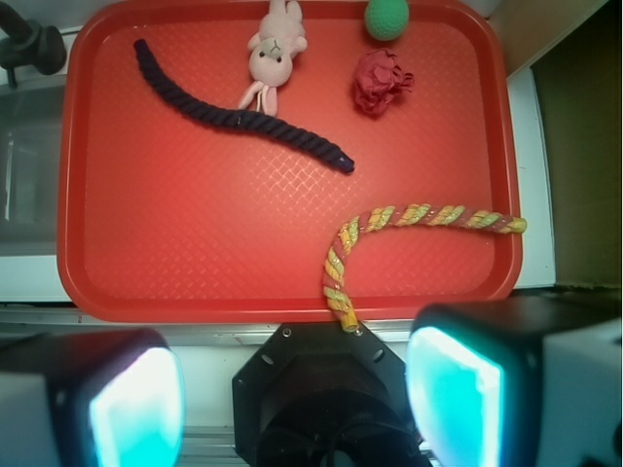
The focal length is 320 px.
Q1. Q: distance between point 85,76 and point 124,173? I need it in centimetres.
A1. 10.2 centimetres

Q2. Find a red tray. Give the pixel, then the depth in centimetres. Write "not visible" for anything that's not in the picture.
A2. 196,253, 28.5 centimetres

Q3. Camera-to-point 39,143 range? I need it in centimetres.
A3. 30.3 centimetres

